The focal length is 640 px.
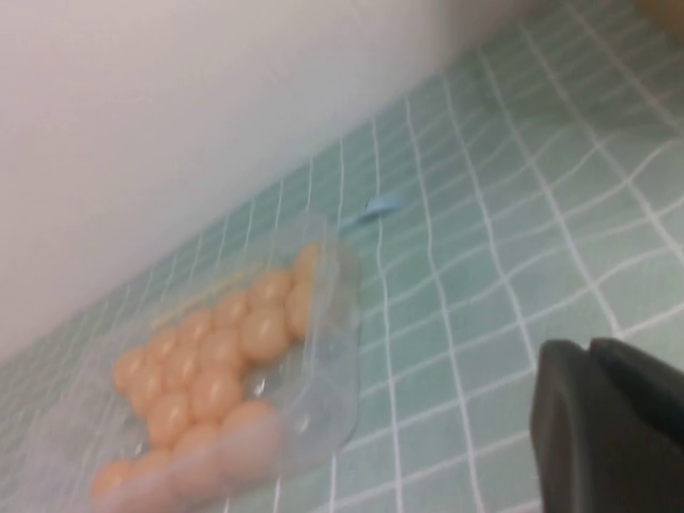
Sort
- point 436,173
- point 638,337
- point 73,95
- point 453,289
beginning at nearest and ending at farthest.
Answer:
point 638,337 < point 453,289 < point 436,173 < point 73,95

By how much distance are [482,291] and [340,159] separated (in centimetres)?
29.9

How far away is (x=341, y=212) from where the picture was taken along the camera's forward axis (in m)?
0.558

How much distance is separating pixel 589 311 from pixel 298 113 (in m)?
0.410

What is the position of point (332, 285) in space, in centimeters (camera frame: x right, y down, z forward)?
(0.0, 1.4, 41.9)

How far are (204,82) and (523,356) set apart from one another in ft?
1.432

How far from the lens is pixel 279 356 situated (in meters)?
0.454

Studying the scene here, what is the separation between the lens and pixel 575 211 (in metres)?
0.366

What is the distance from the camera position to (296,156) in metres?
0.678

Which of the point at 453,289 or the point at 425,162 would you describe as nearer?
the point at 453,289

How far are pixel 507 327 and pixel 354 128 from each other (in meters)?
0.367

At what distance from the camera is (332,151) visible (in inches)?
26.13

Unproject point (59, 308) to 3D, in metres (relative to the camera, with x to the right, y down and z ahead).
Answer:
(-0.340, 0.056, 0.808)

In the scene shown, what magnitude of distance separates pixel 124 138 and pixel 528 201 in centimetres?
43.5

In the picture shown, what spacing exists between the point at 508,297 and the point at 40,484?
0.378 metres

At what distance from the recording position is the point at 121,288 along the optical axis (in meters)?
0.802

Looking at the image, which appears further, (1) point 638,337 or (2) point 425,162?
(2) point 425,162

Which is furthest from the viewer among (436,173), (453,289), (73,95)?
(73,95)

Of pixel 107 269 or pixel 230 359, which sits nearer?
pixel 230 359

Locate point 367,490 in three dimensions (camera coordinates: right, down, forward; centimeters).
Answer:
(1.7, 11.6, 33.2)

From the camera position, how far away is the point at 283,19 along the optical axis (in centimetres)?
59.2

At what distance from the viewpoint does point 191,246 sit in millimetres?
745

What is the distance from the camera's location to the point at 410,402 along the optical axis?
35.2 cm
